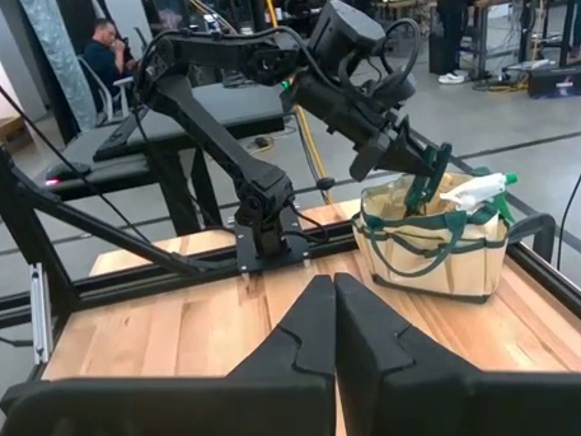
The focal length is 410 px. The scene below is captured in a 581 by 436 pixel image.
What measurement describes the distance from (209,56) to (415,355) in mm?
591

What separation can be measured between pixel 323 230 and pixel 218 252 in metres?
0.198

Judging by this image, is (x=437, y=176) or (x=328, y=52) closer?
(x=328, y=52)

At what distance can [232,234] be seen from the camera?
2.764 feet

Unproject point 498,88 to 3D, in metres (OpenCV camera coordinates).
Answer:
(2.245, -1.397, 4.402)

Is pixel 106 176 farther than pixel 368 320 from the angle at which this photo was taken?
Yes

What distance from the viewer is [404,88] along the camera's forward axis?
496mm

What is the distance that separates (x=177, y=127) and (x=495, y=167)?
7.991 feet

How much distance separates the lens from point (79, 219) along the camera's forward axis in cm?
62.7

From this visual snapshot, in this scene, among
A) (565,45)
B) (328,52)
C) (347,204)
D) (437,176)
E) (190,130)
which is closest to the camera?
(328,52)

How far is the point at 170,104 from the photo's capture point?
2.127ft

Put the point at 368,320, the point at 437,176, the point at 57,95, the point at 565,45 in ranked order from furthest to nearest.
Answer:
the point at 57,95 → the point at 565,45 → the point at 437,176 → the point at 368,320

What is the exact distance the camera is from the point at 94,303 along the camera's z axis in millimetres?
704

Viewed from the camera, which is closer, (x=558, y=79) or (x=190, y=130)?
(x=190, y=130)

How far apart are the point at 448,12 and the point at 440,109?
133.4 centimetres

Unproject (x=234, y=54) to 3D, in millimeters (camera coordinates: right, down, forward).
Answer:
(-75, -220, 553)

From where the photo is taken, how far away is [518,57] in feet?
15.587

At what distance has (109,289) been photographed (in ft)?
2.377

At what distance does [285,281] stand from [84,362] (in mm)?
321

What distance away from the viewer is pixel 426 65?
5.647 metres

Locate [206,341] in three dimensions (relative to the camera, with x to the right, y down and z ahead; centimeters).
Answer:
(-12.1, 17.7, 59.0)

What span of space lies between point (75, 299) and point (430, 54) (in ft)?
17.222

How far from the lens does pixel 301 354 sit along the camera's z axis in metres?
0.063
